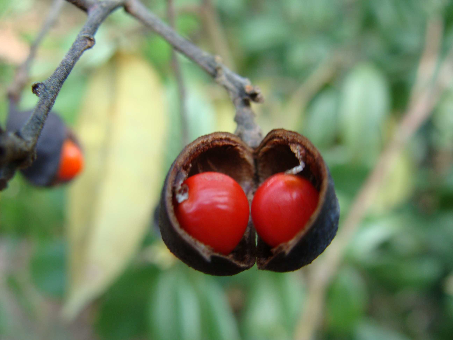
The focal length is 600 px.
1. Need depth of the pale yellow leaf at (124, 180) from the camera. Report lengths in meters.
about 0.118 m
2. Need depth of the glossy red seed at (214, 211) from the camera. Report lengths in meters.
about 0.074 m
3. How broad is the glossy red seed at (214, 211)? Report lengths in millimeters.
about 9 mm
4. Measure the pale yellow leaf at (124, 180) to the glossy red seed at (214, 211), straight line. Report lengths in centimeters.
about 4.8 cm
